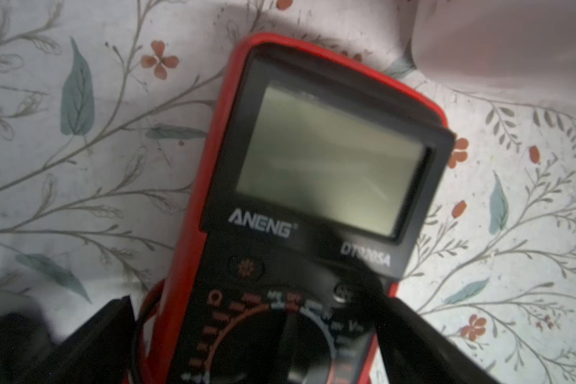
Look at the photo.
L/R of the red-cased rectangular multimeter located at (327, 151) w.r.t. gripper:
right
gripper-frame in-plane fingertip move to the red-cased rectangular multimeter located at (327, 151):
26 mm to the right; 52 mm up
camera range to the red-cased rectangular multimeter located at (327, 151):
88 mm
